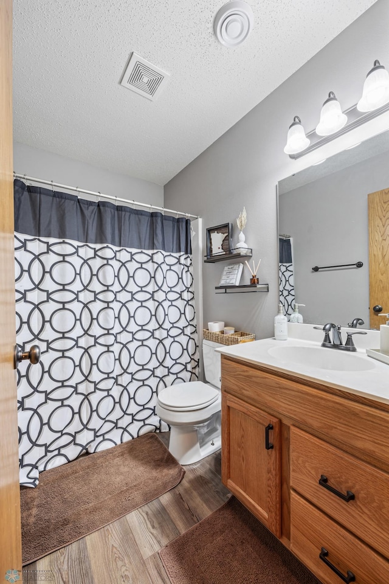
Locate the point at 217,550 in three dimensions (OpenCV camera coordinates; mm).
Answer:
(101, 1109, 1017)

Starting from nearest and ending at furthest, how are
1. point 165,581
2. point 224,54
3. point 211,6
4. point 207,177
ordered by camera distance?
point 165,581 < point 211,6 < point 224,54 < point 207,177

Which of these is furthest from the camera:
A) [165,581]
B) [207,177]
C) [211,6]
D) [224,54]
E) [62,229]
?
[207,177]

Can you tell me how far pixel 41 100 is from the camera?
5.22 ft

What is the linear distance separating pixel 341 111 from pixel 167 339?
1.84 meters

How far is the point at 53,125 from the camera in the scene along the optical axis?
1802 millimetres

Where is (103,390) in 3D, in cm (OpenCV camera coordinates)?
(-66, 72, 173)

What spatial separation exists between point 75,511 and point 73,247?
4.97 feet

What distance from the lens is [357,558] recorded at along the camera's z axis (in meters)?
0.69

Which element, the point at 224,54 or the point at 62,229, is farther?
the point at 62,229

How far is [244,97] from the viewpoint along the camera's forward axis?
1.60 meters

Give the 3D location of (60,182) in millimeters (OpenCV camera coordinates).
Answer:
(-1234, -1005, 2178)

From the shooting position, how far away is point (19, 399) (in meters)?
1.45

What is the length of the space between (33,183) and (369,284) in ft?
8.85

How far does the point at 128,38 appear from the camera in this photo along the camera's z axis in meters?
1.23

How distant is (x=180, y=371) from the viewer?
208cm

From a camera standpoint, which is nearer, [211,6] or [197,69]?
[211,6]

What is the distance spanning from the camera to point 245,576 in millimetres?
922

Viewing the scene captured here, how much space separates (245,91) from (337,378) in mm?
1789

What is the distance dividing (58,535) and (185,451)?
2.41ft

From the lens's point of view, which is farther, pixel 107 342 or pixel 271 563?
pixel 107 342

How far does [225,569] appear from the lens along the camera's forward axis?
95 cm

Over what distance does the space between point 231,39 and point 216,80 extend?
24 cm
